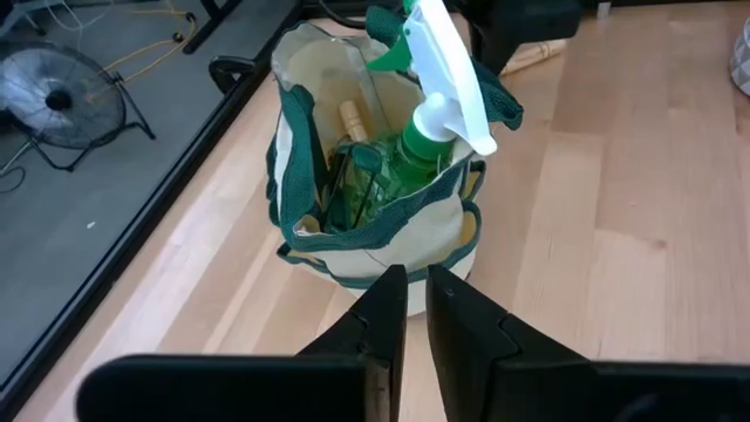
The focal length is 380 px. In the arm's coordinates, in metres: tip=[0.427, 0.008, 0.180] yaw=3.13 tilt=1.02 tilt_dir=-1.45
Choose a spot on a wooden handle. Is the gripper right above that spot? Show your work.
Wooden handle: pixel (355, 121)
Where the gripper would land: (454, 407)
Error right in the picture: about -0.058 m
Error up in the picture: about 0.221 m
Picture right, in the arm's axes = (cos(yaw), sin(yaw)) = (cos(3.13), sin(3.13)) = (-1.000, 0.012)
Picture up, in the arm's axes = (-sin(yaw), cos(yaw)) = (-0.012, -1.000)
Move = error right * picture right + error up * picture up = -0.058 * (-1.000, 0.012) + 0.221 * (-0.012, -1.000) = (0.055, -0.222) m
Target = tip + move = (0.427, 0.008) + (0.055, -0.222) = (0.482, -0.214) m
Length of the move = sqrt(0.055^2 + (-0.222)^2) = 0.229 m
Lined up (within 0.02 m)? 0.229 >= 0.02, so no
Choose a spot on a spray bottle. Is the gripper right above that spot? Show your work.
Spray bottle: pixel (436, 111)
Where the gripper would land: (454, 407)
Error right in the picture: about 0.014 m, after correcting for the viewing angle (in raw pixels, the point is left of the landing spot)
Error up in the picture: about 0.109 m
Picture right, in the arm's axes = (cos(yaw), sin(yaw)) = (cos(3.13), sin(3.13)) = (-1.000, 0.012)
Picture up, in the arm's axes = (-sin(yaw), cos(yaw)) = (-0.012, -1.000)
Move = error right * picture right + error up * picture up = 0.014 * (-1.000, 0.012) + 0.109 * (-0.012, -1.000) = (-0.015, -0.109) m
Target = tip + move = (0.427, 0.008) + (-0.015, -0.109) = (0.412, -0.101) m
Length of the move = sqrt((-0.015)^2 + (-0.109)^2) = 0.110 m
Lined up (within 0.02 m)? 0.110 >= 0.02, so no
